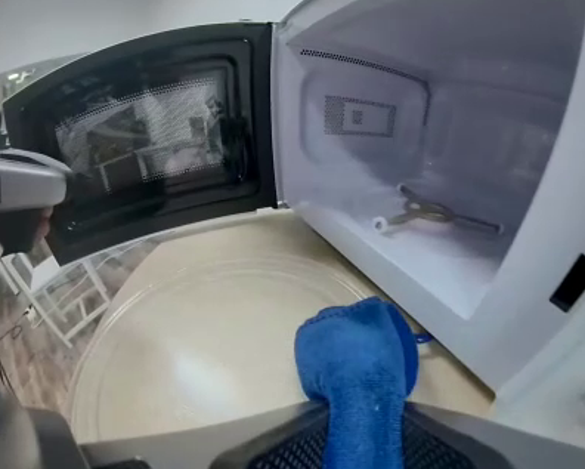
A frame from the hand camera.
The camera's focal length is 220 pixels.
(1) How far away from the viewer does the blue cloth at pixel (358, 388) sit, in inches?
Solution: Approx. 3.0 inches
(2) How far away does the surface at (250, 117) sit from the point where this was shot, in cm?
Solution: Approx. 28.6 centimeters
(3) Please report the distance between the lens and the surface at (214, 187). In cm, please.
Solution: Approx. 31.7 centimeters
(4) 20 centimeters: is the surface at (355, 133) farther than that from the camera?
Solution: Yes
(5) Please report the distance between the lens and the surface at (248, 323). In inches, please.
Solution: Approx. 6.6 inches
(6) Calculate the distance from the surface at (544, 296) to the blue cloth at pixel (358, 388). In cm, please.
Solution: Approx. 9.1 centimeters
